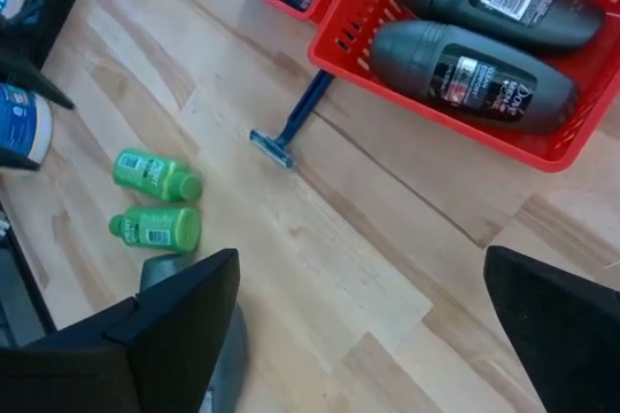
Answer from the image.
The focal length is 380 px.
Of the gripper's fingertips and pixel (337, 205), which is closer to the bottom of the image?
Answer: the gripper's fingertips
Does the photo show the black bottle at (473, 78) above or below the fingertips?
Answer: above
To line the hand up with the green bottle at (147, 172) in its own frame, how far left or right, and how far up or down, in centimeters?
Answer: left 17.4 cm; down 3.1 cm
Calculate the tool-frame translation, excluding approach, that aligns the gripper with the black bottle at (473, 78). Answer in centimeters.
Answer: right 6.1 cm; up 5.0 cm
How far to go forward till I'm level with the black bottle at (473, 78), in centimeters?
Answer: ~10.8 cm
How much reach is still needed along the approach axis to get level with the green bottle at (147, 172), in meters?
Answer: ~0.217 m
